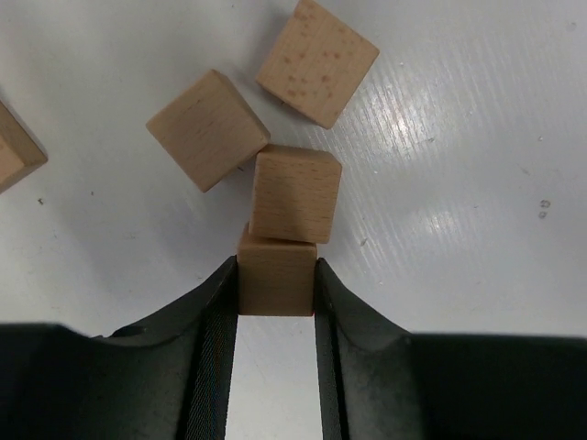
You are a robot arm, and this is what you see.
Question: How far across, left or right, is the tan wood block located at [21, 156] from the jaws? Measure in centimeters.
Answer: 9.8 centimetres left

Question: What's the approach distance from the fingertips to the tan wood block located at [21, 156]? Measure in centimeters.
Answer: 2.3 centimetres

